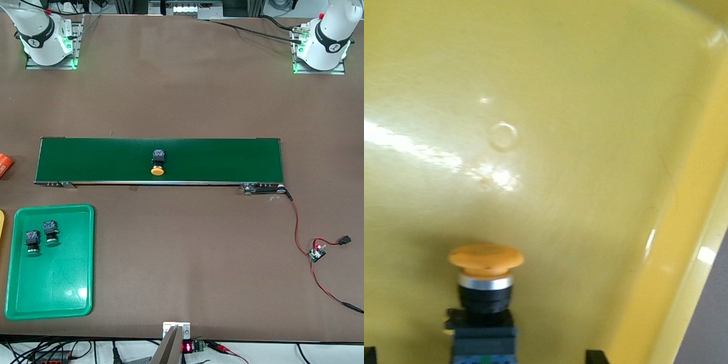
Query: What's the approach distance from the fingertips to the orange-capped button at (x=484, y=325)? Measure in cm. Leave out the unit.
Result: 2.8
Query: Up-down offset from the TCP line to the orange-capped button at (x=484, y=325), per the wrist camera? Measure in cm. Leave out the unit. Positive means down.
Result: -0.5
